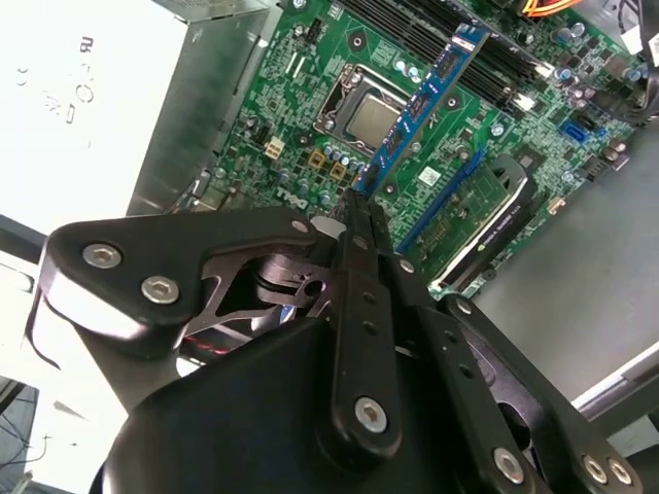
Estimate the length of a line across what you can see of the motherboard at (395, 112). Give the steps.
Physical span: about 24.8 cm
Opposite edges: (260, 63), (584, 182)
Span in pixels = sqrt((584 - 260)^2 + (182 - 63)^2) = 345 px
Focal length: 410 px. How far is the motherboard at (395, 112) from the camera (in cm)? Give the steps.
Distance = focal length * physical span / span in pixels = 410 * 24.8 / 345 = 29.5 cm
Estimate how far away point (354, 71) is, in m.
0.268
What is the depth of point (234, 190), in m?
0.321
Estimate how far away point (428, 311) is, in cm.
10.5
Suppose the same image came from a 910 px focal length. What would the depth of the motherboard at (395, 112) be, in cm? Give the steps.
Distance = focal length * physical span / span in pixels = 910 * 24.8 / 345 = 65.4 cm
